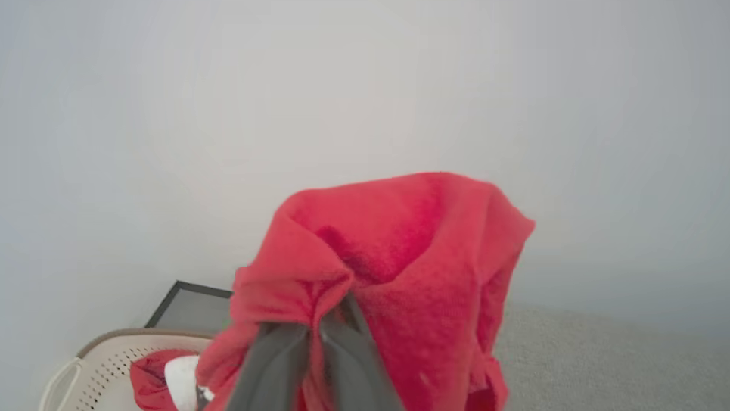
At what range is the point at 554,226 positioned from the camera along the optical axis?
524 mm

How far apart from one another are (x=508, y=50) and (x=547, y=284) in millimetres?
357

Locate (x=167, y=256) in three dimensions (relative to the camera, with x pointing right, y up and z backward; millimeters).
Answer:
(-432, -109, -761)

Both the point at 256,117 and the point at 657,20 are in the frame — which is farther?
the point at 256,117

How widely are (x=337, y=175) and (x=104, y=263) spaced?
45.6 cm

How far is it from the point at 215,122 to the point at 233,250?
10.94 inches

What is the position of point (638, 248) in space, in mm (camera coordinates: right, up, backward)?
(356, -58, -518)

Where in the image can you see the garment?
[417, 263]

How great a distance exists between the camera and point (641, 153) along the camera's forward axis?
442 mm

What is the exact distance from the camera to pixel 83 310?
1.866 ft

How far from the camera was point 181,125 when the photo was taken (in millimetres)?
540

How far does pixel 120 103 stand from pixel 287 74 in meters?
0.285

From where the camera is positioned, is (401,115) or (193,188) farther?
(193,188)

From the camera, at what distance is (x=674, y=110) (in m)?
0.409

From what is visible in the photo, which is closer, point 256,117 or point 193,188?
point 256,117

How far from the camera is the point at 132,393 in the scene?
0.584 m

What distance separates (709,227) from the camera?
18.89 inches

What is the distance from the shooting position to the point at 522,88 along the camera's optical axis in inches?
16.73
